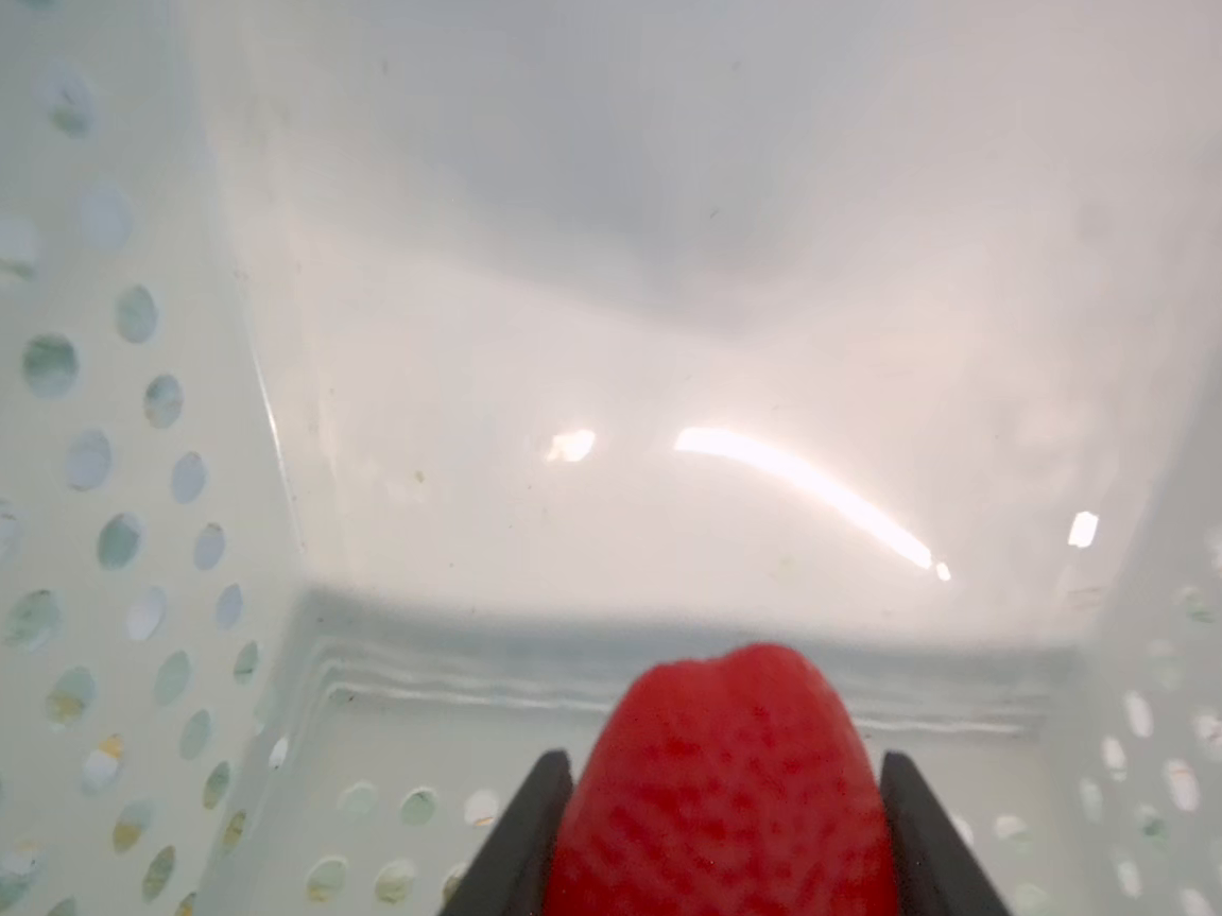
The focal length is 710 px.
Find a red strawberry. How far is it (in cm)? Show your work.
Pixel: (722, 870)
Endpoints: (554, 854), (890, 854)
Apparent size = 890 − 554 = 336 px
Physical size ≈ 3.6 cm
Depth = focal length × physical size ÷ apparent size = 710 × 3.6 ÷ 336 = 7.6 cm
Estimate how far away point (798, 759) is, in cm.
7.9
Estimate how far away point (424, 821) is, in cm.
15.6
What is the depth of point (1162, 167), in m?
0.125
